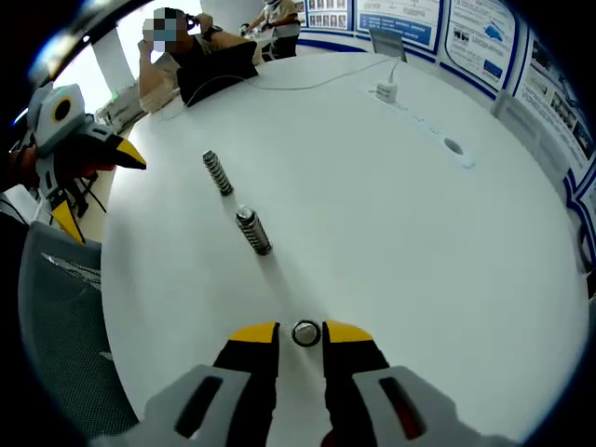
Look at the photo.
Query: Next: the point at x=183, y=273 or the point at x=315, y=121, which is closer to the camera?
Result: The point at x=183, y=273 is nearer the lens.
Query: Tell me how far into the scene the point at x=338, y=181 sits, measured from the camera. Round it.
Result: The depth is 8 inches.
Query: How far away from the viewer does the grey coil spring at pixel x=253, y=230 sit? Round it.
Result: About 5 inches from the camera.
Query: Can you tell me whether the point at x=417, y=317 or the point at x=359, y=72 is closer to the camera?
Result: The point at x=417, y=317 is closest.
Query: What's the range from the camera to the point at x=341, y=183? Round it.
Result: That's 8 inches.
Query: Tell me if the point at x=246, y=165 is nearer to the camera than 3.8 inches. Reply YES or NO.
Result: NO
